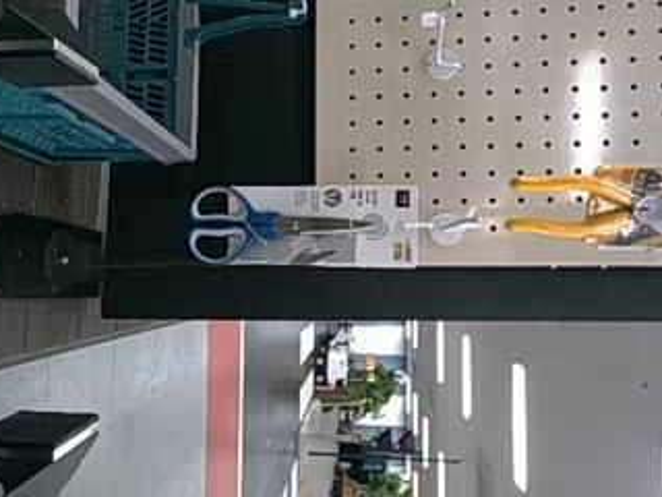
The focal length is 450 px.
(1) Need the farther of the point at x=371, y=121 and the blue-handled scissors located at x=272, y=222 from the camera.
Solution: point at x=371, y=121
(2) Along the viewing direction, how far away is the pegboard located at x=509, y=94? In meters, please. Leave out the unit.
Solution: 0.478
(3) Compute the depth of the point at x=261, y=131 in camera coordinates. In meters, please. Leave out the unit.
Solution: 0.520
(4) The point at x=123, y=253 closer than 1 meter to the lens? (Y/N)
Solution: Y
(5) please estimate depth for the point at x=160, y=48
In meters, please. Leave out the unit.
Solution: 0.450
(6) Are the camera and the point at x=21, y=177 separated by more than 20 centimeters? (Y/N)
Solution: Y
